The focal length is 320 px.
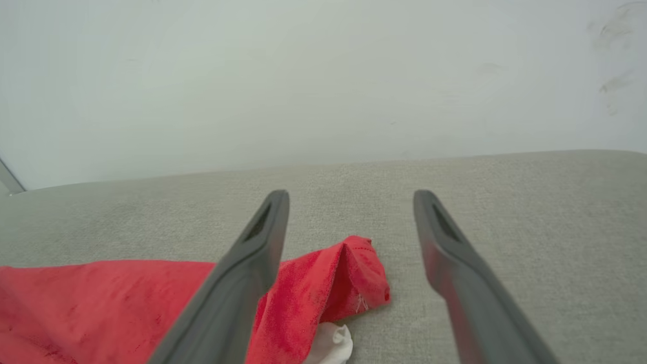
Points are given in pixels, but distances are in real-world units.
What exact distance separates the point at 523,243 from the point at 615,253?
6.8 cm

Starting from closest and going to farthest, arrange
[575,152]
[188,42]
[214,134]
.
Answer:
1. [575,152]
2. [188,42]
3. [214,134]

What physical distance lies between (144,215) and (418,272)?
33.4 centimetres

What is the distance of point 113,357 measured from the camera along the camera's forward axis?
0.621 feet

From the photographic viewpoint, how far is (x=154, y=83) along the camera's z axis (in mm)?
629

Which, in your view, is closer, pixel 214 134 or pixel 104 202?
pixel 104 202

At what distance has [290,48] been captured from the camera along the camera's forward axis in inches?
21.30

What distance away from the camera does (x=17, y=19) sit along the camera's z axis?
61.3 centimetres

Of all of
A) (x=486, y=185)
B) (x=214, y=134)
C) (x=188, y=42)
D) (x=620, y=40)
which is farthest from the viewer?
(x=214, y=134)

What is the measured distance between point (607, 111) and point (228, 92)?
0.676m

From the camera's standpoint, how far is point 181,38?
0.571 meters

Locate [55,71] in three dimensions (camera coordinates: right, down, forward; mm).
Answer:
(-550, -226, 661)

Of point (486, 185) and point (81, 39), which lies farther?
point (81, 39)

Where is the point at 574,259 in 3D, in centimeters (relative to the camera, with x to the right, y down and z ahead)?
(19.7, 6.1, 22.8)

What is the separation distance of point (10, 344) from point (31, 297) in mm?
33

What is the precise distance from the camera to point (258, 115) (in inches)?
24.38

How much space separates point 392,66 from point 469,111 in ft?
0.513

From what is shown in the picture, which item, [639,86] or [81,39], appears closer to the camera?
[639,86]

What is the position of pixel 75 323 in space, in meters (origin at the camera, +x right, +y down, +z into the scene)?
(-0.162, 0.093, 0.210)

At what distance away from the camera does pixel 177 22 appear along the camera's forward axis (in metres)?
0.556

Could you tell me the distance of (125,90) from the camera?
25.61 inches

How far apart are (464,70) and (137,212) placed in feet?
1.730

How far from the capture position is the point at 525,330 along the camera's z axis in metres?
0.059
